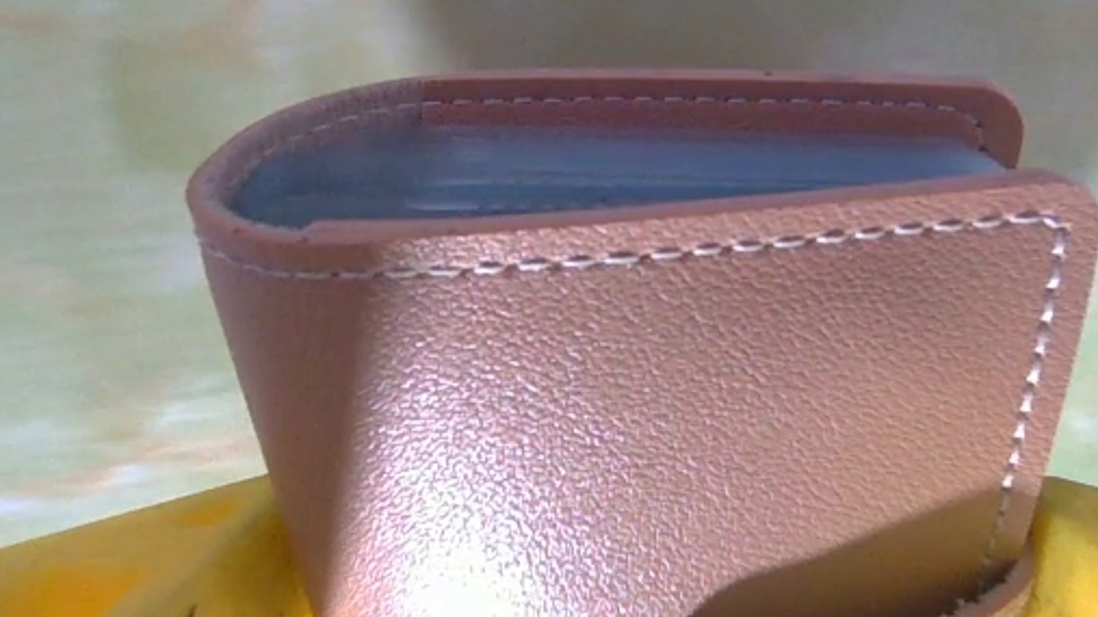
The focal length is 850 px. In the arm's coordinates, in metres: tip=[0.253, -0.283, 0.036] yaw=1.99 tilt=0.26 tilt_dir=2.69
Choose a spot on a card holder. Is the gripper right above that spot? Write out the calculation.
Card holder: pixel (652, 397)
Where the gripper would land: (661, 466)
Error right in the picture ≈ -0.005 m
Error up in the picture ≈ 0.025 m
Picture right, in the arm's axes = (cos(yaw), sin(yaw)) = (cos(1.99), sin(1.99)) = (-0.407, 0.913)
Picture up, in the arm's axes = (-sin(yaw), cos(yaw)) = (-0.913, -0.407)
Move = error right * picture right + error up * picture up = -0.005 * (-0.407, 0.913) + 0.025 * (-0.913, -0.407) = (-0.021, -0.015) m
New position = tip + move = (0.253, -0.283) + (-0.021, -0.015) = (0.232, -0.298) m
Length of the move = sqrt((-0.021)^2 + (-0.015)^2) = 0.026 m
Lined up (within 0.02 m)? 0.026 >= 0.02, so no
